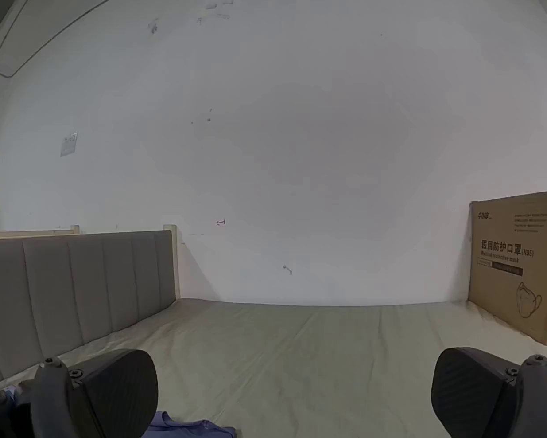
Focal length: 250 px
Which of pixel (x=501, y=111) and pixel (x=103, y=308) is at the front, depth-wise? Answer in JSON.
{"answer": "pixel (x=103, y=308)"}
Where along the depth axis is pixel (x=304, y=248), counting from the camera in centimeters? Answer in JSON.
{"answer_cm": 114.8}
How far is pixel (x=107, y=174) from where the picture was taken in centimeters? Answer in JSON.
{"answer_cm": 140.4}
Estimate, in the real 3D scene, the distance from pixel (x=107, y=174) to pixel (x=501, y=111). [centimeters] Answer in JSON.
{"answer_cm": 240.2}
